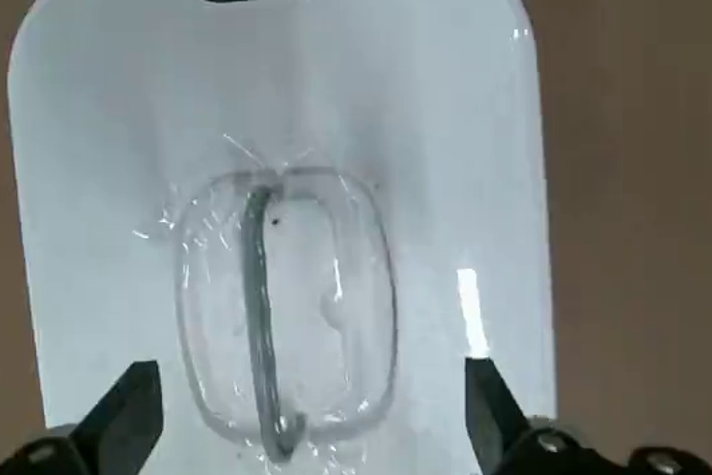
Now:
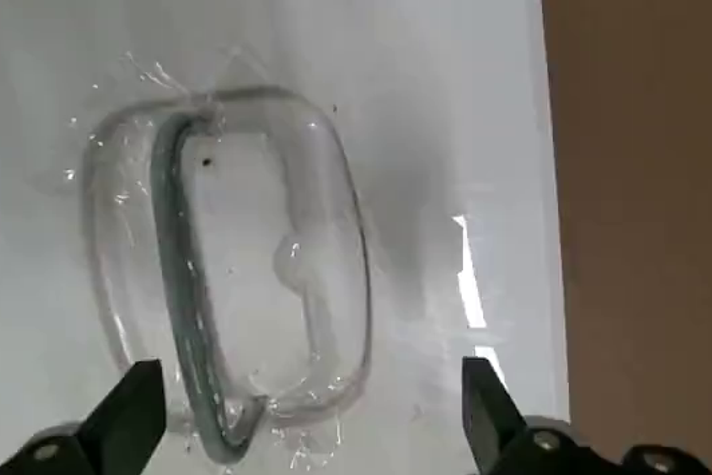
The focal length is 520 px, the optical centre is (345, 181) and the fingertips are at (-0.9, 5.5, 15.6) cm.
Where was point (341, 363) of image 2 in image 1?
[369, 391]
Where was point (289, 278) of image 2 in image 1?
[332, 318]
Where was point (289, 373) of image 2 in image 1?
[327, 397]
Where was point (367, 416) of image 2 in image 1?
[388, 437]
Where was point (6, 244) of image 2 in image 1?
[110, 277]
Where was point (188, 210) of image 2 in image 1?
[265, 260]
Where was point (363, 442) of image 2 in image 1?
[384, 459]
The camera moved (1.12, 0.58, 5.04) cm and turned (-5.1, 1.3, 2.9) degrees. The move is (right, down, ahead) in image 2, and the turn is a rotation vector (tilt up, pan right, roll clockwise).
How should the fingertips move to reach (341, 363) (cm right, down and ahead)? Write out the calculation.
Match in image 1: (369, 391)
Lens distortion: small
Without the rotation = (369, 391) rotated by (5.1, -1.3, -2.9) degrees = (366, 338)
Shift in x = 366 - 341 = 25 px
Pixels from centre = 366 - 345 = 21 px
Depth = (focal length * move right - pixels from centre * move ahead) / shift = (520 * 1.12 - 21 * 5.04) / 25 = (582.4 - 105.84) / 25 = 476.56 / 25 = 19.1 cm
Right of the camera = (x - centre x) * depth / focal length = (341 - 345) * 19.1 / 520 = -0.1 cm
Down from the camera = (y - centre y) * depth / focal length = (363 - 181) * 19.1 / 520 = 6.7 cm
Offset = (right, down, depth) - fingertips = (-0.1, 6.7, 19.1) - (-0.9, 5.5, 15.6) = (0.8, 1.2, 3.5) cm
Between the fingers? no
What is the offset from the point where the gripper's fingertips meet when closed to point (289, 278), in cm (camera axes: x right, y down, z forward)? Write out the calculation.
Match in image 1: (332, 318)
Lens distortion: small
Without the rotation = (332, 318) rotated by (5.1, -1.3, -2.9) degrees = (326, 270)
Shift in x = 326 - 289 = 37 px
Pixels from centre = 326 - 345 = -19 px
Depth = (focal length * move right - pixels from centre * move ahead) / shift = (520 * 1.12 - (-19) * 5.04) / 37 = (582.4 - (-95.76)) / 37 = 678.16 / 37 = 18.3 cm
Right of the camera = (x - centre x) * depth / focal length = (289 - 345) * 18.3 / 520 = -2.0 cm
Down from the camera = (y - centre y) * depth / focal length = (278 - 181) * 18.3 / 520 = 3.4 cm
Offset = (right, down, depth) - fingertips = (-2.0, 3.4, 18.3) - (-0.9, 5.5, 15.6) = (-1.1, -2.1, 2.7) cm
Between the fingers? no
